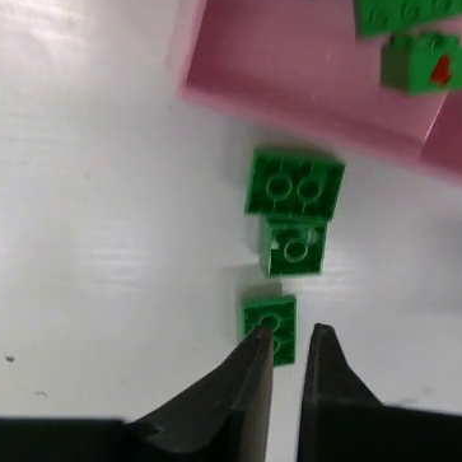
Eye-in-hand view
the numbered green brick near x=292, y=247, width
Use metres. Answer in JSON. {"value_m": 0.034}
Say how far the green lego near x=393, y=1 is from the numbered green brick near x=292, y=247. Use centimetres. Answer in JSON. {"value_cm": 12.7}
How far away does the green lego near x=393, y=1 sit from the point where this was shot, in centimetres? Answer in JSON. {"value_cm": 22.6}
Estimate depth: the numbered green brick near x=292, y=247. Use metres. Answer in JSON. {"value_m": 0.271}
